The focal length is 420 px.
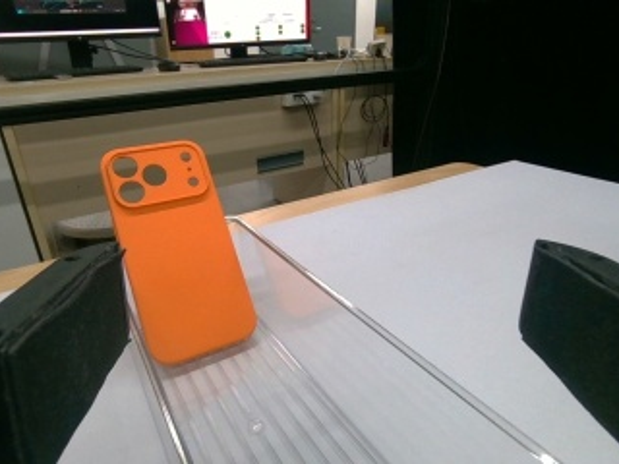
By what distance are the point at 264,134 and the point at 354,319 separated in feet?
4.870

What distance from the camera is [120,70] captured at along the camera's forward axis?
1468 mm

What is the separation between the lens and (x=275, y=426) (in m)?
0.230

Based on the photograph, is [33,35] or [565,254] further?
[33,35]

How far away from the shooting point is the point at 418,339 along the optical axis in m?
0.301

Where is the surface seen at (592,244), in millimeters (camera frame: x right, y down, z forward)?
(282, 13, 438)

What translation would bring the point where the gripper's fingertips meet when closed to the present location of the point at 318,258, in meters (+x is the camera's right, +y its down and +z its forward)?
(0.007, 0.018, 0.299)

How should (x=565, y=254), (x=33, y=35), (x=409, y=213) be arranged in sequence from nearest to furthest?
1. (x=565, y=254)
2. (x=409, y=213)
3. (x=33, y=35)

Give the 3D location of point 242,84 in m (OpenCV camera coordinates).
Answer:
(-0.187, -0.412, 1.156)

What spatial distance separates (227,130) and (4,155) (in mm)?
710

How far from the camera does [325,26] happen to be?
382.5cm

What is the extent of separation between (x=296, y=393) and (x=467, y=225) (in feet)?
1.022

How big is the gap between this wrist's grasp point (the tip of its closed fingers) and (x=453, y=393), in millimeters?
87

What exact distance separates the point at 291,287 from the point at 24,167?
1.287m

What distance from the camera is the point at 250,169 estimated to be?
1.648 meters

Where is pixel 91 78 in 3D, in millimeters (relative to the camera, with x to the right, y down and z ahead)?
(-715, -505, 1319)

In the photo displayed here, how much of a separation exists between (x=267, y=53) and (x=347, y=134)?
0.507 m

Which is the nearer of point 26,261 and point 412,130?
point 26,261

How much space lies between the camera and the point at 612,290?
7.1cm

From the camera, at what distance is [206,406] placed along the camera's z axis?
24.2cm

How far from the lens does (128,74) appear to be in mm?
1397

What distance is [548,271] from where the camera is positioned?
0.269ft

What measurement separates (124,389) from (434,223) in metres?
0.361

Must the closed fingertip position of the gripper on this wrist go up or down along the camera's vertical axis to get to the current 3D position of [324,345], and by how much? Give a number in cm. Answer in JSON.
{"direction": "down", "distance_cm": 6.2}

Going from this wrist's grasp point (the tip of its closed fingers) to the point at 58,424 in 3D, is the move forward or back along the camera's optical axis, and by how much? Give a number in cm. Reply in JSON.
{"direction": "back", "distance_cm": 5.0}

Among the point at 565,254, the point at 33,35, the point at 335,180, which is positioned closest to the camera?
the point at 565,254
